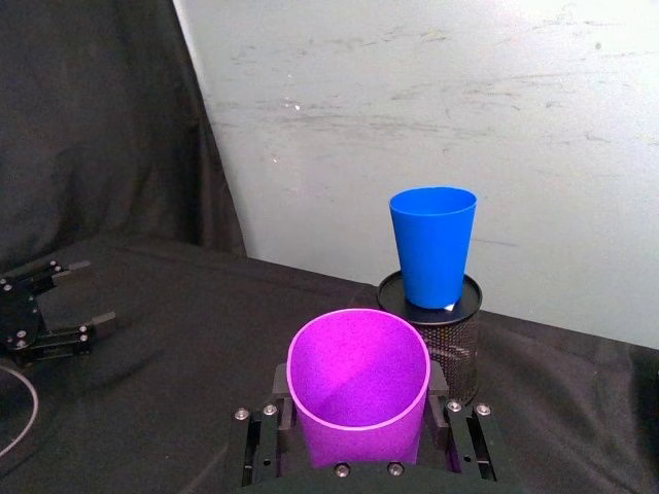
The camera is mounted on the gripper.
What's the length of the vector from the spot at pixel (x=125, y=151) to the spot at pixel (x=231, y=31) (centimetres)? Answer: 32 cm
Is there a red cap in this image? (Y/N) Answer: N
